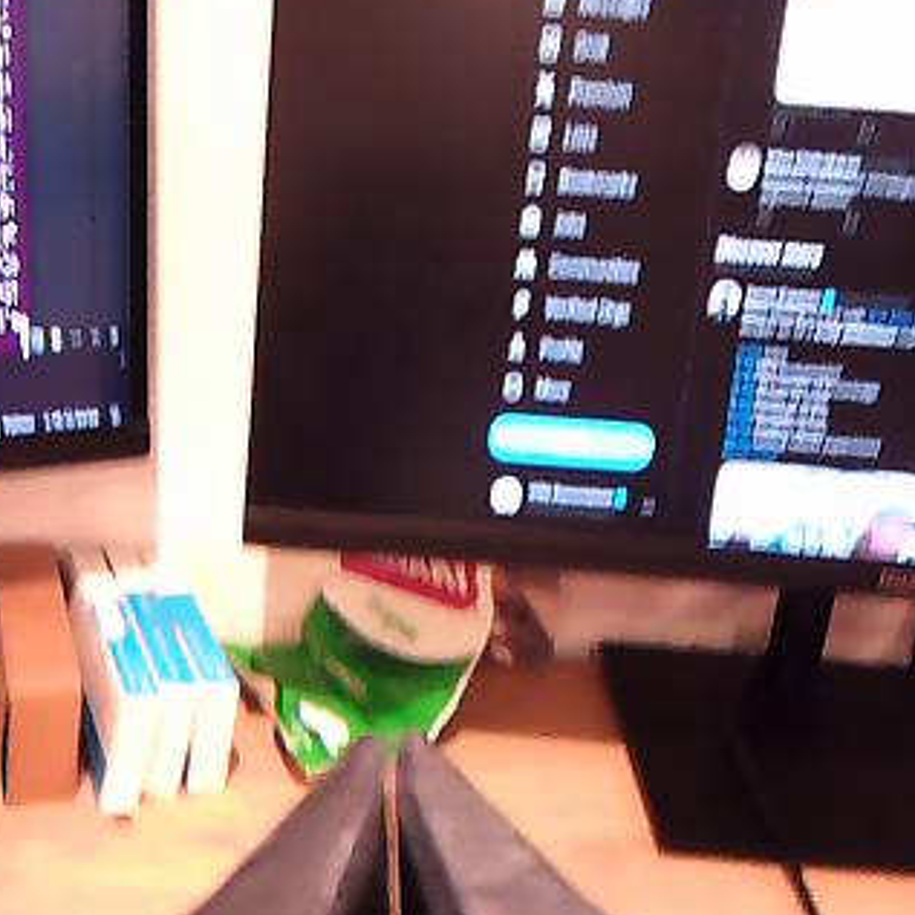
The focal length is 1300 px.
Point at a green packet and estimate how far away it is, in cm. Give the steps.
Location: (393, 630)
Edge pixels: (275, 714), (489, 588)
Apparent span = √((489 − 275)² + (714 − 588)²) = 248 px
Actual span ≈ 11.3 cm
Distance = focal length × actual span ÷ apparent span = 1300 × 11.3 ÷ 248 = 59.2 cm
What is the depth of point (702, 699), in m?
0.651
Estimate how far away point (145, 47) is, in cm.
53.3
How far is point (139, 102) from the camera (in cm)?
53.8
